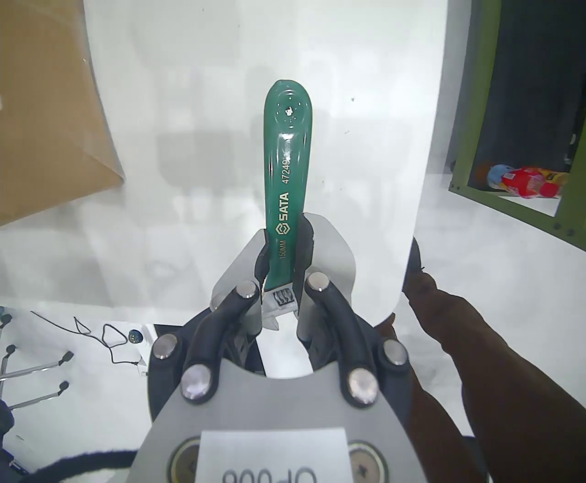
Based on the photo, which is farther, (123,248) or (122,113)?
(123,248)

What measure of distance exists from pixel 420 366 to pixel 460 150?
3.221 ft

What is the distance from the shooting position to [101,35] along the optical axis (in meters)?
0.138

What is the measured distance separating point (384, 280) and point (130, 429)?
2339 millimetres

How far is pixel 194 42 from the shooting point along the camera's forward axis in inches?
5.41

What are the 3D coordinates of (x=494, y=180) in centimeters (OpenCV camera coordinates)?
(54.8, -13.7, 52.8)

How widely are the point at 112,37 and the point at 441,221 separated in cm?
92.6

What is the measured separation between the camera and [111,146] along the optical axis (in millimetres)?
171

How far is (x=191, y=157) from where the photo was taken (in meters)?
0.169

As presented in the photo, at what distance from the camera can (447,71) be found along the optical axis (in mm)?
594

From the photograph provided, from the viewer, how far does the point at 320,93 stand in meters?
0.142

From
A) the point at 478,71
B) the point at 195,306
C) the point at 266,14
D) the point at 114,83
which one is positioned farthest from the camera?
the point at 478,71

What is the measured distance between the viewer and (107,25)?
135mm

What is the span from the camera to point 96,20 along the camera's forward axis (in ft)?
0.439

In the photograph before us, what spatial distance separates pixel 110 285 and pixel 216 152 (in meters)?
0.191

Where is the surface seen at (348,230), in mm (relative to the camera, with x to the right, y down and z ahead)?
(52, -2, 179)

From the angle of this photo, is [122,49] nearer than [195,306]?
Yes

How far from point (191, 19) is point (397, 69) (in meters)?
0.136

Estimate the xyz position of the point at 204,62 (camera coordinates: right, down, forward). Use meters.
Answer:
(-0.054, -0.115, 0.142)

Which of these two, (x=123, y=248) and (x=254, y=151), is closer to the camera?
(x=254, y=151)

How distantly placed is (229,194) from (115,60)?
0.404 ft

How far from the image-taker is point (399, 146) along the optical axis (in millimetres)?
149

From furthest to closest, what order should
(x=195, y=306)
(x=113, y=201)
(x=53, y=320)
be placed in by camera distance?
(x=53, y=320)
(x=195, y=306)
(x=113, y=201)
